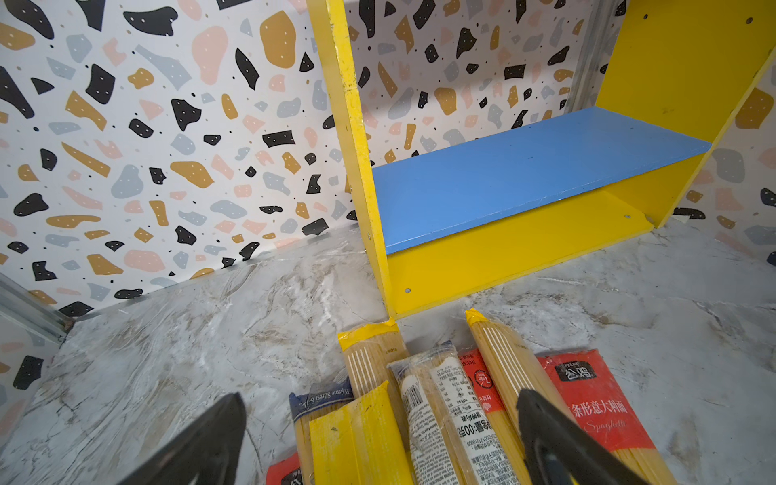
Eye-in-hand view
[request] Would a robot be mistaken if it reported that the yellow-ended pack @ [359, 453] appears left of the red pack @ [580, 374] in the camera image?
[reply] no
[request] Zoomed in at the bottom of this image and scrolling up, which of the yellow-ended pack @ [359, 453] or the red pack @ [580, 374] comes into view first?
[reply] the yellow-ended pack
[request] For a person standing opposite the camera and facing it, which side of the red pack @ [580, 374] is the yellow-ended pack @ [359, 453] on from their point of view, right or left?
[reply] right
